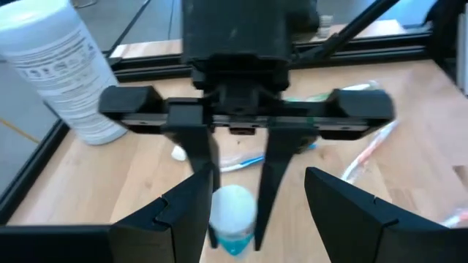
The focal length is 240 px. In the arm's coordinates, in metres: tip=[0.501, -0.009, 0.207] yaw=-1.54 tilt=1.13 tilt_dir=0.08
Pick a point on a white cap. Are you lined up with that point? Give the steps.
White cap: pixel (232, 215)
Going straight down, the gripper lands at: (261, 214)
Error right in the image: about -0.012 m
Error up in the image: about -0.016 m
Image right, in the arm's axes = (cos(yaw), sin(yaw)) = (cos(-1.54), sin(-1.54)) = (0.031, -1.000)
Image up, in the arm's axes = (-sin(yaw), cos(yaw)) = (1.000, 0.031)
Move = error right * image right + error up * image up = -0.012 * (0.031, -1.000) + (-0.016) * (1.000, 0.031) = (-0.016, 0.012) m
Goal = tip + move = (0.501, -0.009) + (-0.016, 0.012) = (0.485, 0.003) m
Distance to move = sqrt((-0.016)^2 + 0.012^2) = 0.02000 m
Lined up (within 0.02 m)? 0.02000 >= 0.02, so no
